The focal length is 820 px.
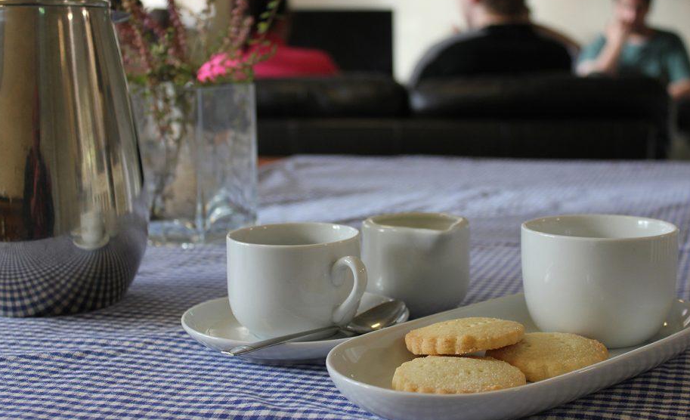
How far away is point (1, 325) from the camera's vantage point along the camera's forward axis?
61cm

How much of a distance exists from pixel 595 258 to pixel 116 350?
0.31 m

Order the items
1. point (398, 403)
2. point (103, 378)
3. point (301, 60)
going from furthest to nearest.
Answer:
point (301, 60) → point (103, 378) → point (398, 403)

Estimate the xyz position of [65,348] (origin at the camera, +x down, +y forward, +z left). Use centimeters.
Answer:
(9, 55, 19)

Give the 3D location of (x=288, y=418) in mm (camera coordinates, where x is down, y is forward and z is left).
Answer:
(108, 425, 29)

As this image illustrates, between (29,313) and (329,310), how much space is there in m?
0.25

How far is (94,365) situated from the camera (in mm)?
519

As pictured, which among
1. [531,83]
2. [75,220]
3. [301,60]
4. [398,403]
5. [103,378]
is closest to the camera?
[398,403]

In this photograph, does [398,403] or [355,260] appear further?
[355,260]

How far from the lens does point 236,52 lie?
0.88 m

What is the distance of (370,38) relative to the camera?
5.81 metres

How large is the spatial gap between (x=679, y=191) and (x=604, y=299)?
78 centimetres

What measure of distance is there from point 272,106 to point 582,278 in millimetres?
1726

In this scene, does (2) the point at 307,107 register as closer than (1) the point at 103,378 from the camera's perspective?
No

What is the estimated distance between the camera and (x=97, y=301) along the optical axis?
2.11ft

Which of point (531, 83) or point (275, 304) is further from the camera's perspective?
point (531, 83)

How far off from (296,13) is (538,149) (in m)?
4.09

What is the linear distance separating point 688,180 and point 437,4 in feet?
15.2

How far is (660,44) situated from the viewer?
490 cm

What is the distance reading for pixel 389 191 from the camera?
4.09ft

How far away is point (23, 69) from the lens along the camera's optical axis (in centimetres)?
58

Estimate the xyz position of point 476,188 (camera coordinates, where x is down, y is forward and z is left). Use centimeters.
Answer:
(-3, 124, -20)

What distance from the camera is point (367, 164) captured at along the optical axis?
1.51m
